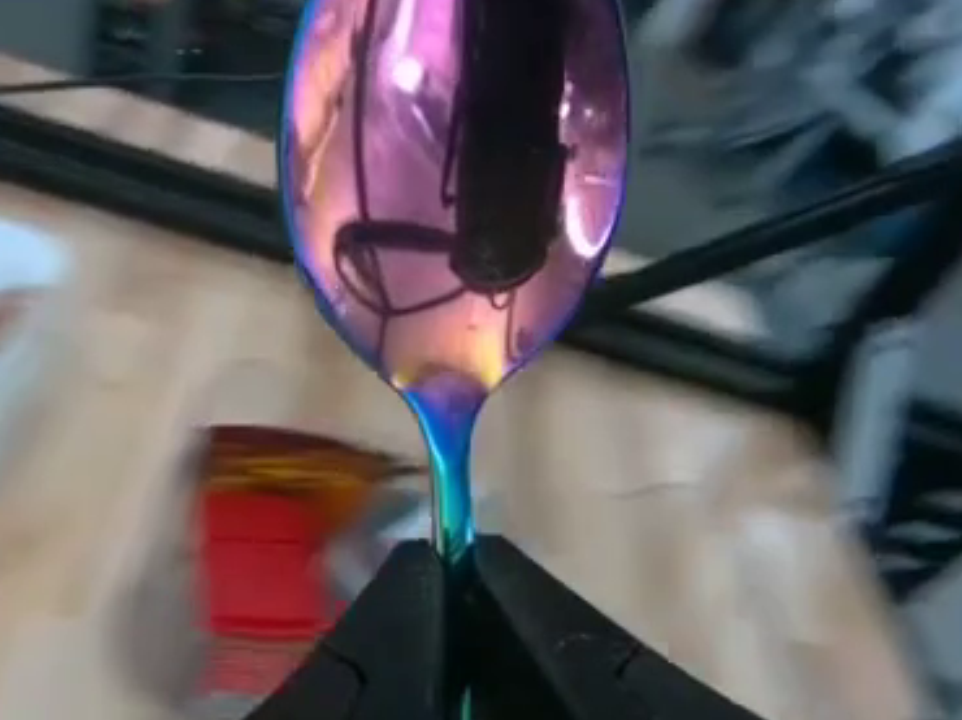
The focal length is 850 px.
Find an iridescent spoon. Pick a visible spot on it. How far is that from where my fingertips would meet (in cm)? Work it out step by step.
Where the fingertips would meet: pixel (460, 579), depth ≈ 11.0 cm
Iridescent spoon: pixel (456, 139), depth ≈ 10.1 cm
Forward = object depth - fingertip depth = 10.1 - 11.0 = -0.9 cm
Right of the fingertips ≈ -0.1 cm
Down from the fingertips ≈ -5.4 cm
Distance = √(forward² + right² + down²) = √((-0.9)² + (-0.1)² + (-5.4)²) = 5.5 cm
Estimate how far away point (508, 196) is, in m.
0.103
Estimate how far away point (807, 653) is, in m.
0.490
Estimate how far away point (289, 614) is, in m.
0.302
